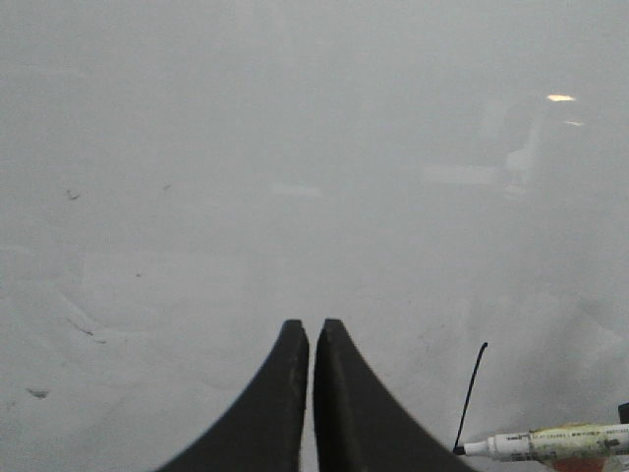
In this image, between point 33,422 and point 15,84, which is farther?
point 33,422

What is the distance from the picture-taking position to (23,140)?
16.0 cm

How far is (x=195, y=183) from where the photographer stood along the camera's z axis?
187 millimetres

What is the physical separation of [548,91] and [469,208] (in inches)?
3.09

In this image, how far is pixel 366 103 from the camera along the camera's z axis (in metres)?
0.214

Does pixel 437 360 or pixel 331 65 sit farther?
pixel 437 360

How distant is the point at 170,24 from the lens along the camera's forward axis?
0.574 ft

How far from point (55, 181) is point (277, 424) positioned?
0.435ft

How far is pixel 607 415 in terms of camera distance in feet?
1.231

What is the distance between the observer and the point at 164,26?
0.175 meters

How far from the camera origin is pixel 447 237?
0.254m

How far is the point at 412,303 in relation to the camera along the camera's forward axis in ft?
0.831

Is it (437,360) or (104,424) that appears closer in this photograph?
(104,424)

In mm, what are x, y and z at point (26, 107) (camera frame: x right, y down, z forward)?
(-94, -36, 160)

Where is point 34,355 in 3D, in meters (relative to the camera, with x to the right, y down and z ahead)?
(-0.100, 0.049, 0.174)

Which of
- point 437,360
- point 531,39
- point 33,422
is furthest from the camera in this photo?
point 437,360

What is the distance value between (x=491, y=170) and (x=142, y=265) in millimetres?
181

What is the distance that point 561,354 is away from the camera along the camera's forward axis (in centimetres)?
32.6

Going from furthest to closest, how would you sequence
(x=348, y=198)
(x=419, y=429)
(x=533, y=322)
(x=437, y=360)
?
(x=533, y=322), (x=437, y=360), (x=348, y=198), (x=419, y=429)

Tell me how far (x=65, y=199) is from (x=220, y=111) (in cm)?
6.3

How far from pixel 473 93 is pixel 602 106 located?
4.09 inches

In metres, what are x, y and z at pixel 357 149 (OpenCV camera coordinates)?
(0.019, -0.030, 0.217)

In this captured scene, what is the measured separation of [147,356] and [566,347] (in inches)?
10.70
